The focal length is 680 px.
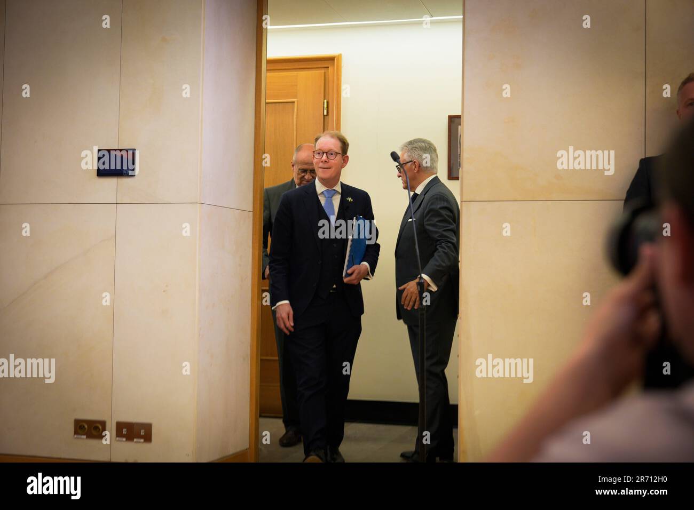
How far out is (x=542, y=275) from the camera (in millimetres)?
2768

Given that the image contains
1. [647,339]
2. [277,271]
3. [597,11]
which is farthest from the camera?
[277,271]

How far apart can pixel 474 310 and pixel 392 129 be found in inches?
77.9

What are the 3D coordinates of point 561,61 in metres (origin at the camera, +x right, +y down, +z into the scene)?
(0.87, -0.79, 2.77)

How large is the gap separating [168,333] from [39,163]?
100cm

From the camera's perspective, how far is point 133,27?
2.99 m

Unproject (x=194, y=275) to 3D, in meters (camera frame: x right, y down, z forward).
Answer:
(-0.65, 0.09, 2.89)

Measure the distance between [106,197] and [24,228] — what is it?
439 millimetres

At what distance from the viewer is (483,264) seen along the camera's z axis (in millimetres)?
2814

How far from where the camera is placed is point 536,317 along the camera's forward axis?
277cm

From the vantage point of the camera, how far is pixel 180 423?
2.90m

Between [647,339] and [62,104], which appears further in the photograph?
[62,104]

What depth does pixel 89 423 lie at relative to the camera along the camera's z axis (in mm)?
2977

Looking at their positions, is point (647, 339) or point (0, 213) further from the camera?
point (0, 213)

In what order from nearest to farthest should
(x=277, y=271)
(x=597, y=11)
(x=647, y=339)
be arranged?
(x=647, y=339) → (x=597, y=11) → (x=277, y=271)

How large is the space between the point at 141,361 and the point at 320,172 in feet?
4.02

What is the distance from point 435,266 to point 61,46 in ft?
6.54

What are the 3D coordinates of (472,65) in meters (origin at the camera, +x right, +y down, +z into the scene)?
(0.52, -0.79, 2.83)

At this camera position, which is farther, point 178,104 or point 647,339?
point 178,104

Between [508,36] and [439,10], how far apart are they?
161 centimetres

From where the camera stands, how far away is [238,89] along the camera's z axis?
3.24 m

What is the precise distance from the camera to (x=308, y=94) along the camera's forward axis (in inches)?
182
